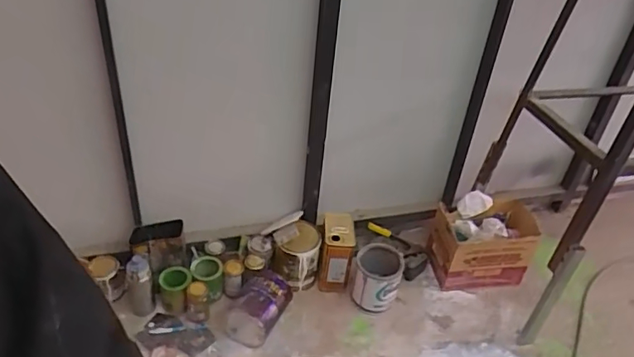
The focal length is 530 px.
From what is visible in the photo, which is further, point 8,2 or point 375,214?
point 375,214

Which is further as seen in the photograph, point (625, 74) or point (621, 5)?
point (625, 74)

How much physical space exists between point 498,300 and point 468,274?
165mm

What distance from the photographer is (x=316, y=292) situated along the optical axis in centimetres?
197.7

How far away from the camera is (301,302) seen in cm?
192.7

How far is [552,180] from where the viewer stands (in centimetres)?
222.2

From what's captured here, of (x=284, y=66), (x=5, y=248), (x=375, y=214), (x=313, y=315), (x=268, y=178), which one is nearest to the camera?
(x=5, y=248)

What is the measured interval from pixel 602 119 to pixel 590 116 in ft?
0.183

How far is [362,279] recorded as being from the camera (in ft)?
6.143

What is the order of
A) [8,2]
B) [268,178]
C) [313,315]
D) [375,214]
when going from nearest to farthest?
[8,2], [268,178], [313,315], [375,214]

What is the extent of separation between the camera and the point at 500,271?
1.972 meters

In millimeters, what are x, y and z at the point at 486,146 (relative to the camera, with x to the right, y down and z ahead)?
(594, -111, 1876)

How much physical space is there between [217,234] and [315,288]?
1.356ft

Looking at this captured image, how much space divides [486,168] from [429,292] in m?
0.507

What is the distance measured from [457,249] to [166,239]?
3.269ft

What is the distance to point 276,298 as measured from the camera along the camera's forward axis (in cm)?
177.1

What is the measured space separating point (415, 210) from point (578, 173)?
659 millimetres

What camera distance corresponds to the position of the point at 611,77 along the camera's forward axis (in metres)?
1.888

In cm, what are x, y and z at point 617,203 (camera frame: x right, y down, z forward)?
(129.0, 10.9, 229.9)

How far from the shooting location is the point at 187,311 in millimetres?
1799

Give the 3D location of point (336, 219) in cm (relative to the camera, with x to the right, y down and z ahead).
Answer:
(7.4, 15.3, 199.3)

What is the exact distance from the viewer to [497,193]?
7.486ft

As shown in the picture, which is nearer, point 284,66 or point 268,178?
point 284,66
